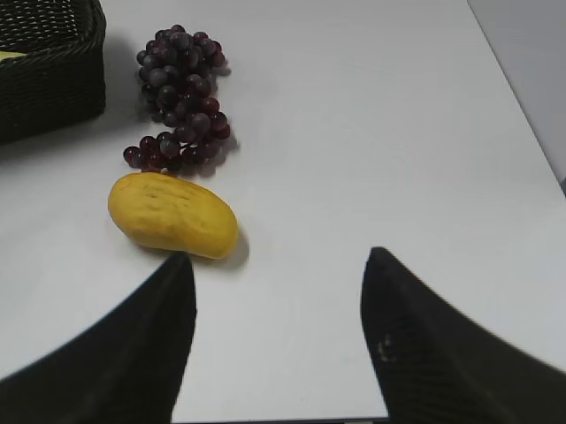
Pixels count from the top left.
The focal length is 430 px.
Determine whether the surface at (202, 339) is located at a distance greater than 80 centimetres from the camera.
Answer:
No
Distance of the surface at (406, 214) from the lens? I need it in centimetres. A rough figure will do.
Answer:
The camera is 41 centimetres from the surface at (406, 214).
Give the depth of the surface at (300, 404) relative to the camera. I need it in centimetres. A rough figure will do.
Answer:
Somewhere near 31 centimetres.
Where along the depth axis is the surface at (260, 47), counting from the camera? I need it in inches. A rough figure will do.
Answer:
I'd say 22 inches.
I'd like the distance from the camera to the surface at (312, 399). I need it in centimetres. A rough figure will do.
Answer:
Estimated at 31 centimetres.
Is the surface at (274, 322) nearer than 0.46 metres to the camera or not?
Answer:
Yes
